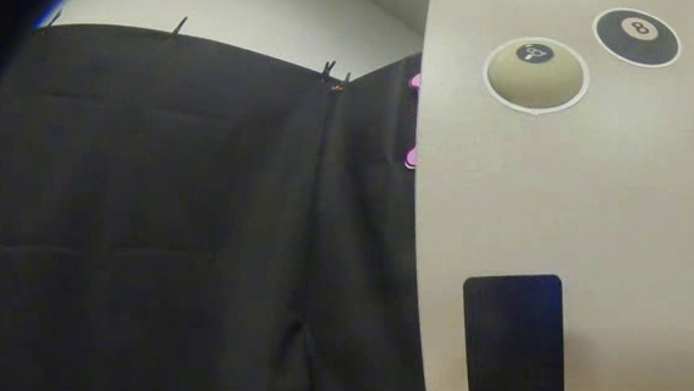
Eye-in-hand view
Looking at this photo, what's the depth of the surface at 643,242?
about 4.9 inches

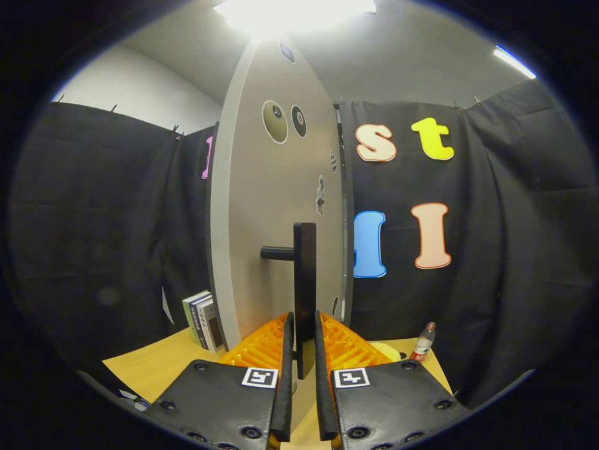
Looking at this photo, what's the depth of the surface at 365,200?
about 24.6 inches

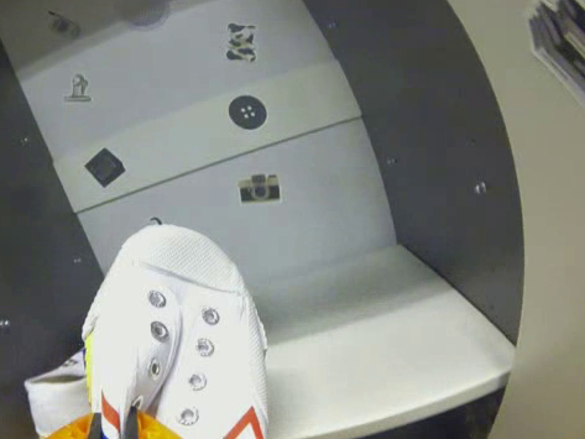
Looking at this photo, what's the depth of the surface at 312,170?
about 17.2 inches

